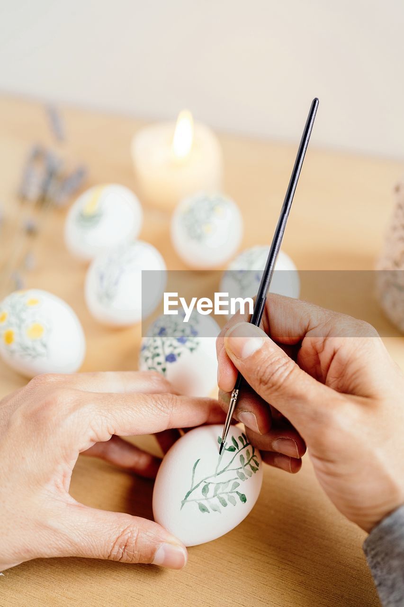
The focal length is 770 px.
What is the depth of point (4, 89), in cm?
60.1
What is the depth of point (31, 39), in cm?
54.9
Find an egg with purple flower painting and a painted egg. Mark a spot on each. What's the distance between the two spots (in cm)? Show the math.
Egg with purple flower painting: pixel (125, 284), depth ≈ 41.9 cm
Painted egg: pixel (206, 485), depth ≈ 34.4 cm
Offset in the image plane ≈ 10.1 cm
Depth offset = 41.9 - 34.4 = 7.5 cm
Distance = sqrt(offset in the image plane^2 + depth offset^2) = sqrt(10.1^2 + 7.5^2) = 12.6 cm
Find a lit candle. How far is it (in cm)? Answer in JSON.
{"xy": [176, 160], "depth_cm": 48.4}
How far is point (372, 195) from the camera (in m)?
0.516
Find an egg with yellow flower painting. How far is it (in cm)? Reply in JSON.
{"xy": [103, 220], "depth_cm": 45.4}
